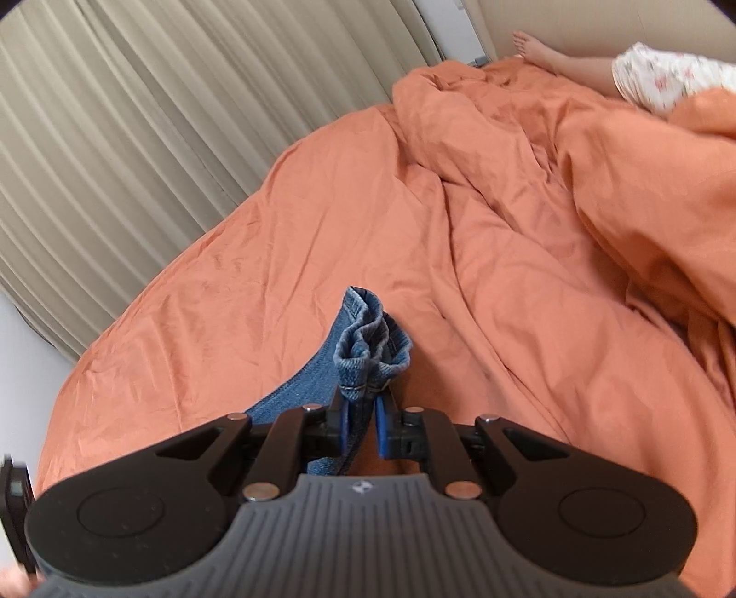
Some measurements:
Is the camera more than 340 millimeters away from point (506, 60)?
yes
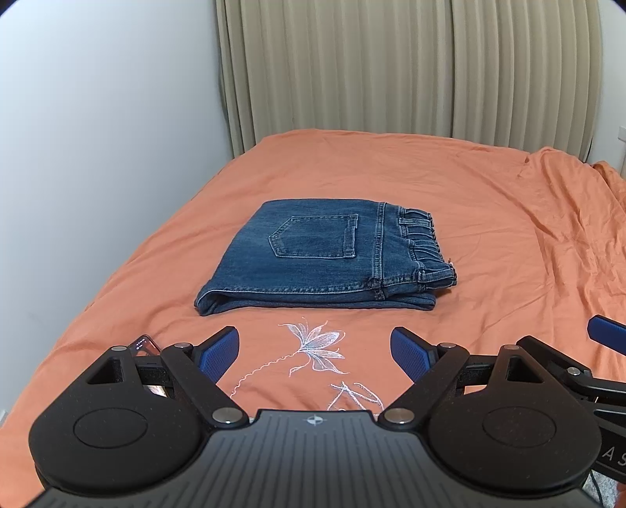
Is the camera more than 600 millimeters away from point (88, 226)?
yes
